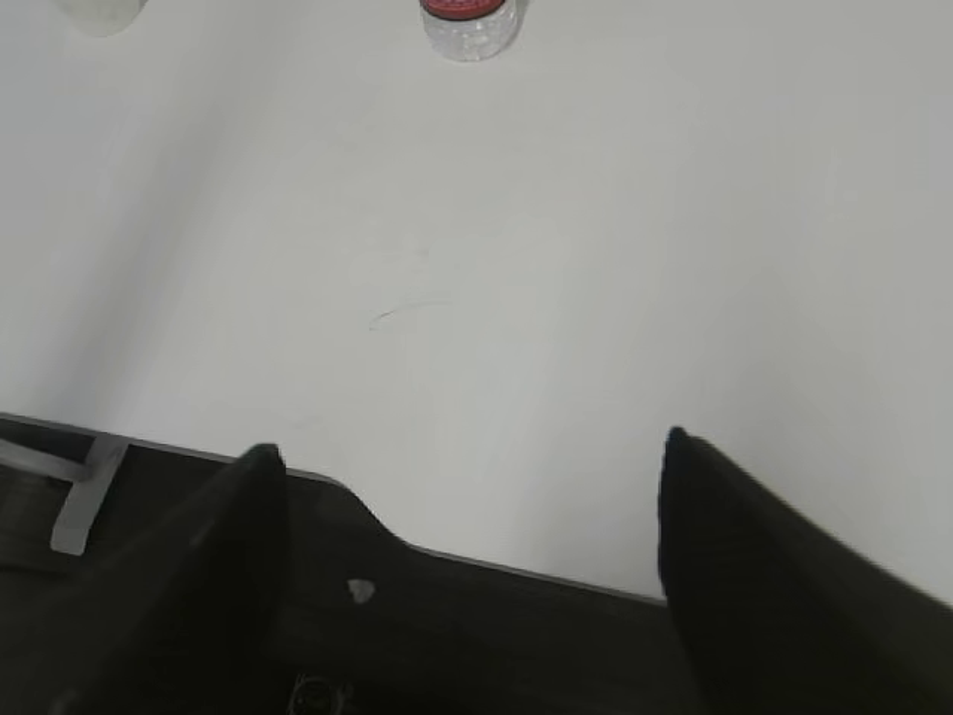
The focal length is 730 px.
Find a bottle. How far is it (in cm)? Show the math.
Pixel: (468, 30)
Opposite edges: (426, 30), (515, 30)
Span in the image = 515 - 426 = 89 px
Actual span ≈ 6.0 cm
Depth = focal length · actual span / span in the image = 730 · 6.0 / 89 = 49.2 cm
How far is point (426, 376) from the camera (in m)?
0.399
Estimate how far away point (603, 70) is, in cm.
48.8
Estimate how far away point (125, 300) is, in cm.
44.5
